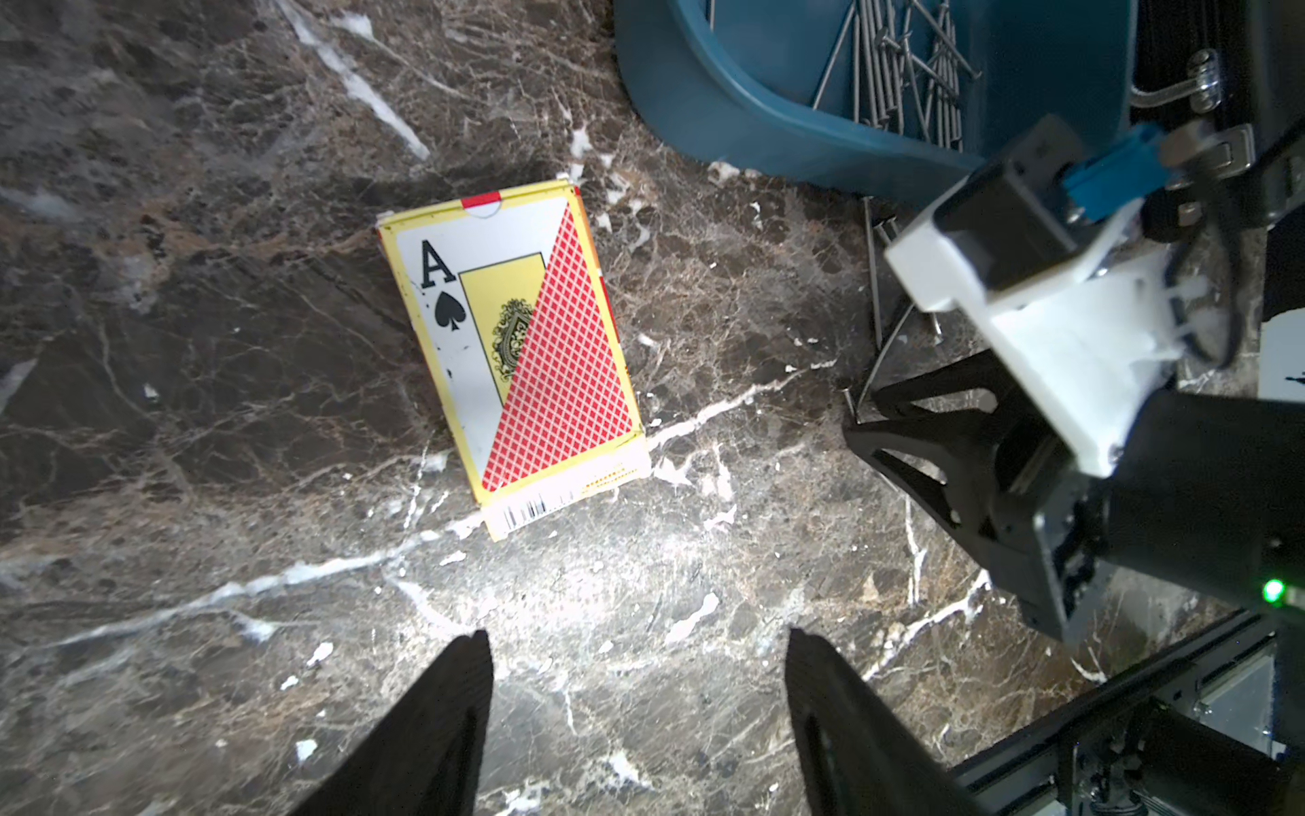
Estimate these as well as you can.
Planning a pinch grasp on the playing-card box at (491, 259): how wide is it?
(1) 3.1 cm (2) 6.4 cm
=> (2) 6.4 cm
